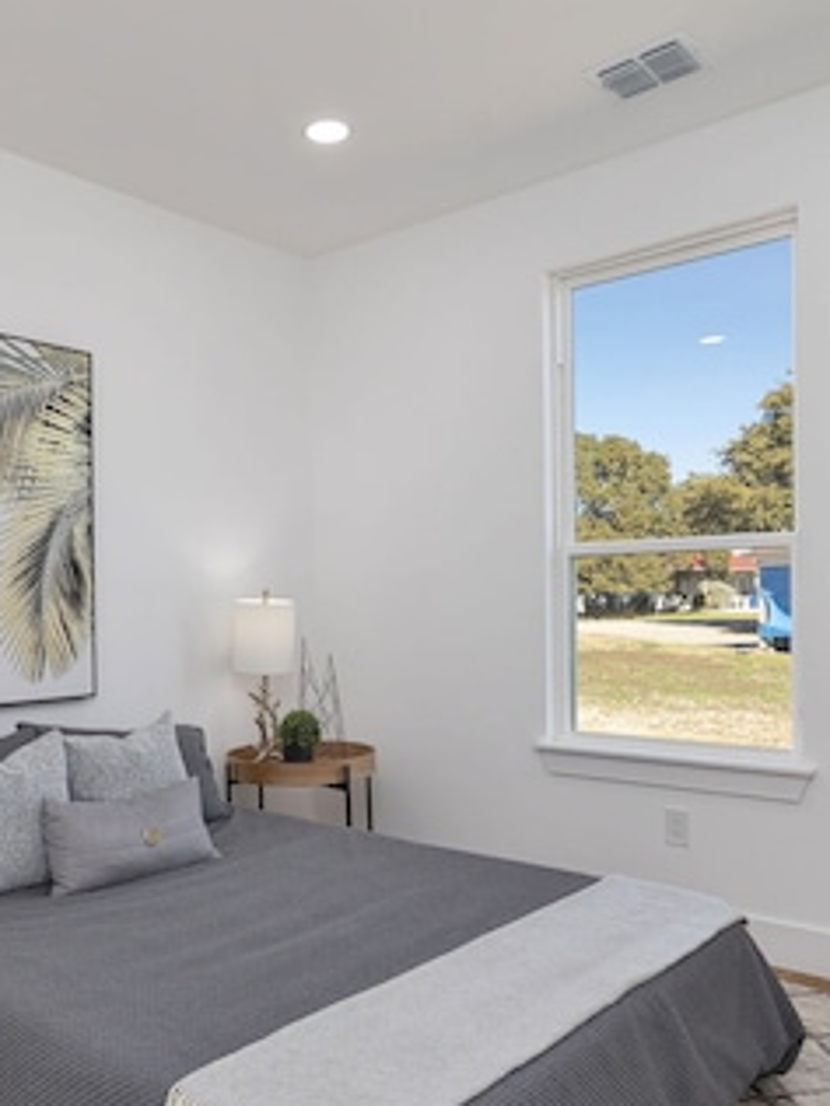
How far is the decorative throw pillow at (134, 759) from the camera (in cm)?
318.6
